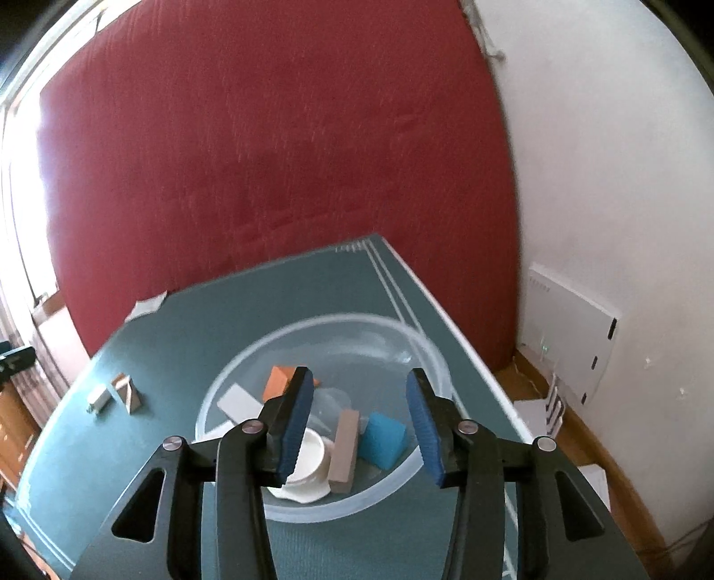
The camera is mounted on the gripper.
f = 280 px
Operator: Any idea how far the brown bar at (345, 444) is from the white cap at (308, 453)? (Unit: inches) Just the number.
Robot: 1.1
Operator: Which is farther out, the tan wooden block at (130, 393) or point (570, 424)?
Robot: point (570, 424)
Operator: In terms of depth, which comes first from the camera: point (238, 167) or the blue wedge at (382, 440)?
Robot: blue wedge at (382, 440)
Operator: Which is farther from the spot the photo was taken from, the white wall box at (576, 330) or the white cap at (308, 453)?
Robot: white wall box
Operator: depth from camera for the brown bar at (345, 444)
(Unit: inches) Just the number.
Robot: 6.8
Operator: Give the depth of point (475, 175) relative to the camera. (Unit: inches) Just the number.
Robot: 26.5
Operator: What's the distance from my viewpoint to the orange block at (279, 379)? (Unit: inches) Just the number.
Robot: 9.6
